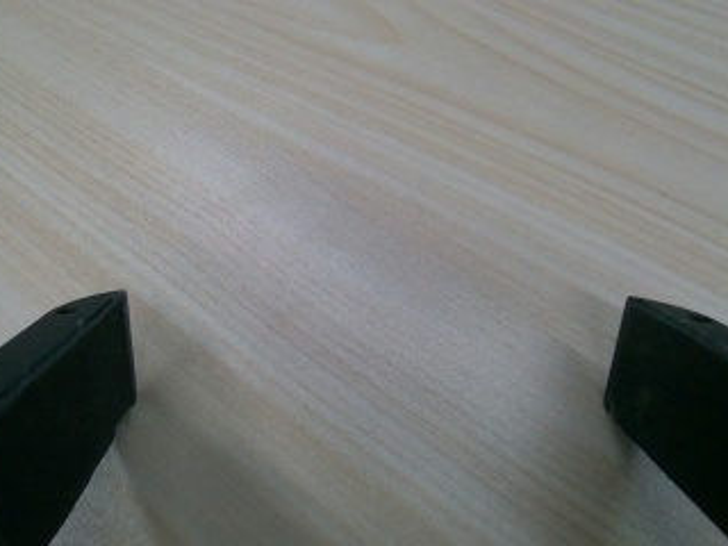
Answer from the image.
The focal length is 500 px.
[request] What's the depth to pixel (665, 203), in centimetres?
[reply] 12.6 centimetres
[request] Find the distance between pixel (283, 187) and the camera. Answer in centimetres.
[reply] 11.9 centimetres
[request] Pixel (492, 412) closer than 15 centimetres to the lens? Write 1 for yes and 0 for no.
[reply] 1
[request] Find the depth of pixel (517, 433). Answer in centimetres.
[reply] 9.8 centimetres
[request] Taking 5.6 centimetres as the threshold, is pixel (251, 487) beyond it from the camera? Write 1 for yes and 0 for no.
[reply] 1
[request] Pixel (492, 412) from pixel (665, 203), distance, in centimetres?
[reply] 7.0 centimetres
